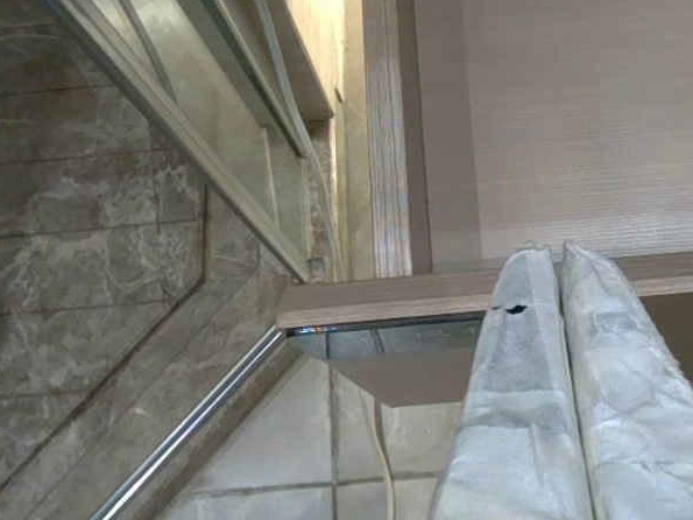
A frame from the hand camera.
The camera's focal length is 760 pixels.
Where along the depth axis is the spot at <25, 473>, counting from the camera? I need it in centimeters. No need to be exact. It's about 70 centimeters away.
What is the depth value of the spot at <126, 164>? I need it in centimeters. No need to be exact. 79 centimeters, roughly.
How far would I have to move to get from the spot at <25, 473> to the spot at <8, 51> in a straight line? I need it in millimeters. About 425 millimeters.
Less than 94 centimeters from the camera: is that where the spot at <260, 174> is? Yes.
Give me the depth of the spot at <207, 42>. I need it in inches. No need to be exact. 21 inches from the camera.
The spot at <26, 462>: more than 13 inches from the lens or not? Yes.
